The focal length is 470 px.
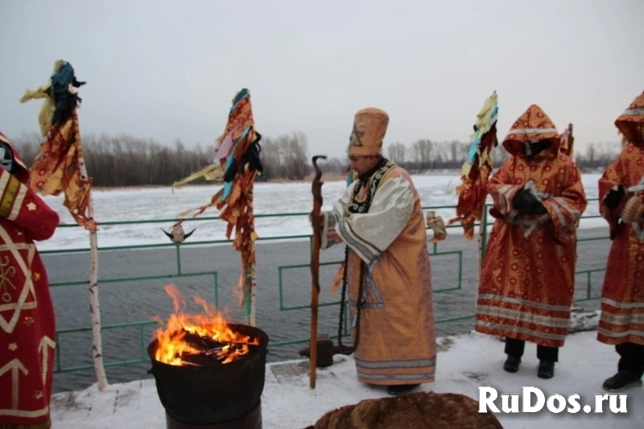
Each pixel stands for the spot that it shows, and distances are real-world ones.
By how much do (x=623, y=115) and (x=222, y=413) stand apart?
3.44m

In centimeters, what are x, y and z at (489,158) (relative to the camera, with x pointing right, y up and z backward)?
(167, 55, -470)

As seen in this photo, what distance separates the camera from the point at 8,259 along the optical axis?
2.54 meters

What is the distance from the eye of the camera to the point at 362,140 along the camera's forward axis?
342cm

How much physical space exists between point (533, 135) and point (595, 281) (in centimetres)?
640

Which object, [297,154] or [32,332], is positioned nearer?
[32,332]

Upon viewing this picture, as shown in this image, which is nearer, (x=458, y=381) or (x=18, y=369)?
(x=18, y=369)

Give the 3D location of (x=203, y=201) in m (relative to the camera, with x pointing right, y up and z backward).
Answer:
(-5.25, 0.57, -20.89)

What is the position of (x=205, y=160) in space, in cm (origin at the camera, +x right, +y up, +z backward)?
(-464, 215, -1888)

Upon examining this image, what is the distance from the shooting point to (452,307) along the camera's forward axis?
7074 mm

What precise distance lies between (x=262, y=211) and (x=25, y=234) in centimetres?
1525

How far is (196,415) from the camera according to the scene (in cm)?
233

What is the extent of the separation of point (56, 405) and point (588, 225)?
58.3 ft

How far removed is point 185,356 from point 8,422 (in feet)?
3.45

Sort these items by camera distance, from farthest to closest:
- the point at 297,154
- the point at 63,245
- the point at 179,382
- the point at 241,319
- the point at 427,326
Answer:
the point at 297,154, the point at 63,245, the point at 241,319, the point at 427,326, the point at 179,382

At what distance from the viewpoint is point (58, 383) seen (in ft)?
16.0

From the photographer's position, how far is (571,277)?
12.0ft

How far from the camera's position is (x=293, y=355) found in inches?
213

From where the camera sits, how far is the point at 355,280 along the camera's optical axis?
3.53 m

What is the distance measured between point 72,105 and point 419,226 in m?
2.61

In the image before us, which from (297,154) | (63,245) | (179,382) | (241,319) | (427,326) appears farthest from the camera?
(297,154)

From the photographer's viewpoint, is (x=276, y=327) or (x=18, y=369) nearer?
(x=18, y=369)

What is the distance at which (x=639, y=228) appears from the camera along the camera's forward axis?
343 cm
